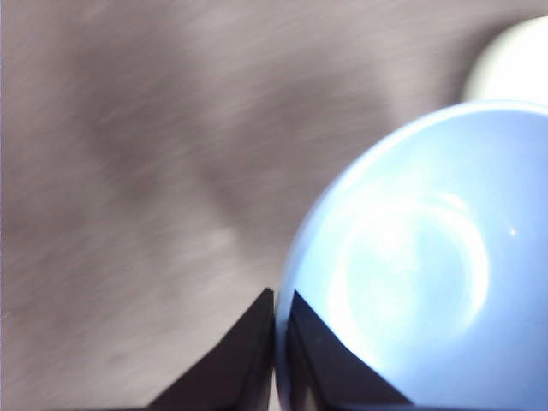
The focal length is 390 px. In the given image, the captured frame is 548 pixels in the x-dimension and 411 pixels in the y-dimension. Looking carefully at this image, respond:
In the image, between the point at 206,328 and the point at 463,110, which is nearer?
the point at 463,110

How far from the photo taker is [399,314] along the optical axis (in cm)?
15.2

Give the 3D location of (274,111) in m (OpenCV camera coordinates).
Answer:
(-0.004, -0.063, 0.259)

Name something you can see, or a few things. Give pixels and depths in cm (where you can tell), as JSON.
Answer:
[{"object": "bowl", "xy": [419, 274], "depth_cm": 15.3}, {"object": "plate", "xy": [514, 60]}]

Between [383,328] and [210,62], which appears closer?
[383,328]

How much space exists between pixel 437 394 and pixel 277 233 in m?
0.128

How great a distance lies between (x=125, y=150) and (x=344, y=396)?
0.206 m

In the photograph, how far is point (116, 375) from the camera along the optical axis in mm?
219

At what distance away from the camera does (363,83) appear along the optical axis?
0.915 feet

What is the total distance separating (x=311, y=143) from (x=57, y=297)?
17.7 centimetres

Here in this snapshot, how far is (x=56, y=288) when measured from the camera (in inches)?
8.52

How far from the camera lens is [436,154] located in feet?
0.437

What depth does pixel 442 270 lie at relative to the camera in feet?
0.504

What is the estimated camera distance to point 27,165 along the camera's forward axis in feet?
0.721

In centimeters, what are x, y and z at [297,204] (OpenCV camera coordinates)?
(1.1, -0.1, 25.2)

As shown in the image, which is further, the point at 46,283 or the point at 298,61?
the point at 298,61

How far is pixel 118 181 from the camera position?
9.08 inches

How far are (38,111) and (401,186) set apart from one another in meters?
0.205
